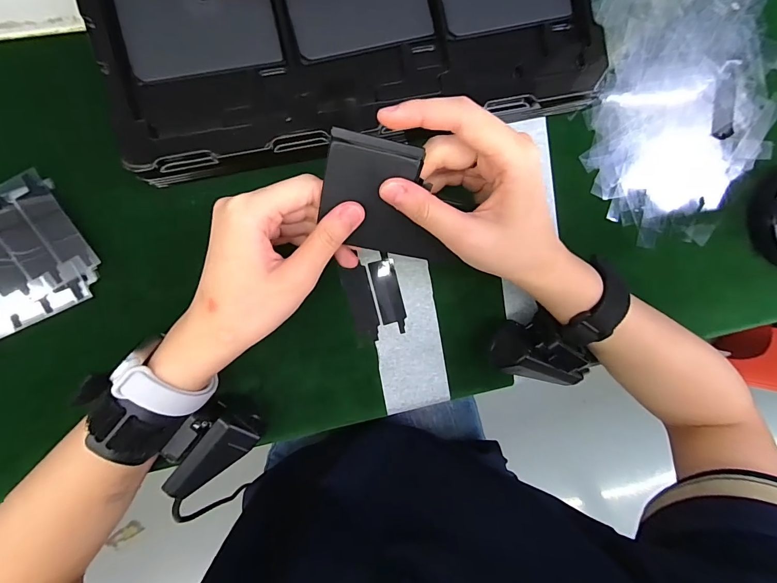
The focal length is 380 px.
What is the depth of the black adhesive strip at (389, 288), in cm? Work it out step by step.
Endpoints: (381, 252), (401, 333)
Real size ≈ 6.3 cm
Size in pixels = sqrt((401 - 381)^2 + (333 - 252)^2) = 83 px
Depth = focal length * real size / size in pixels = 380 * 6.3 / 83 = 28.8 cm
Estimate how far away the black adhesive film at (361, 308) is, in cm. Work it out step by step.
Endpoints: (351, 269), (371, 342)
Real size ≈ 5.7 cm
Size in pixels = sqrt((371 - 351)^2 + (342 - 269)^2) = 76 px
Depth = focal length * real size / size in pixels = 380 * 5.7 / 76 = 28.5 cm
